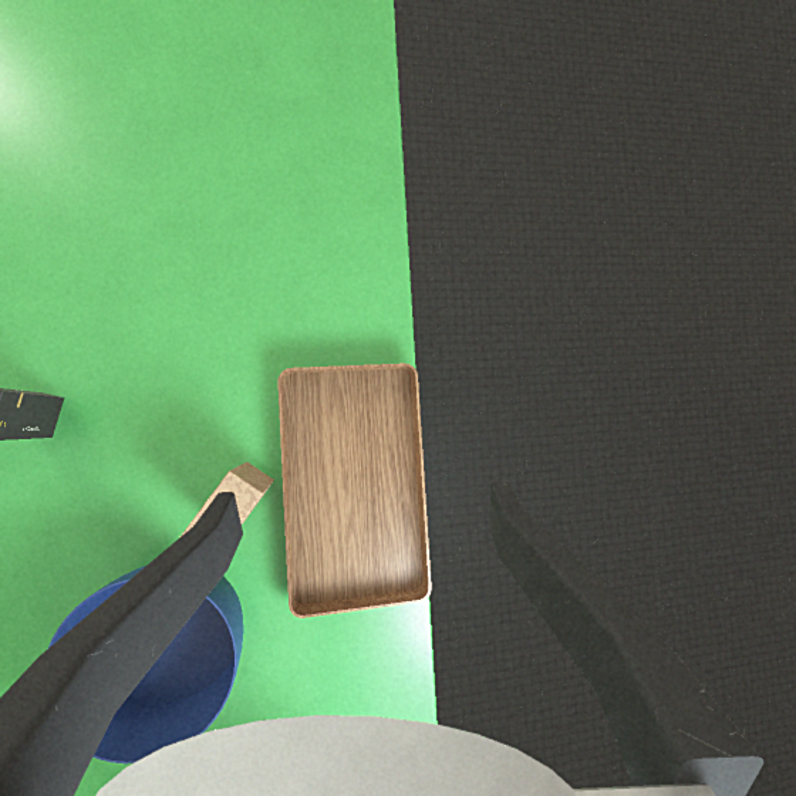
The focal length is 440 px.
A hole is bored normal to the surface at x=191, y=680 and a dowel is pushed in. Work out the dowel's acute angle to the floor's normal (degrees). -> 0
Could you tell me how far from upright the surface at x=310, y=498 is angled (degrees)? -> 90
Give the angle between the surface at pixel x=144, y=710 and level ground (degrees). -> 81
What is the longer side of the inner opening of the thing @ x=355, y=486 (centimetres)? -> 26
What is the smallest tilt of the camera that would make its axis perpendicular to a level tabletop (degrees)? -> 10
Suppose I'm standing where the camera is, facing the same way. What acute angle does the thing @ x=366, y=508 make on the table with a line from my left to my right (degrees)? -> 86
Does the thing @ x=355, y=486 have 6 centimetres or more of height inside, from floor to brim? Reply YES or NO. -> NO
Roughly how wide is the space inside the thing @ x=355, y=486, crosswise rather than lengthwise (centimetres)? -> 15
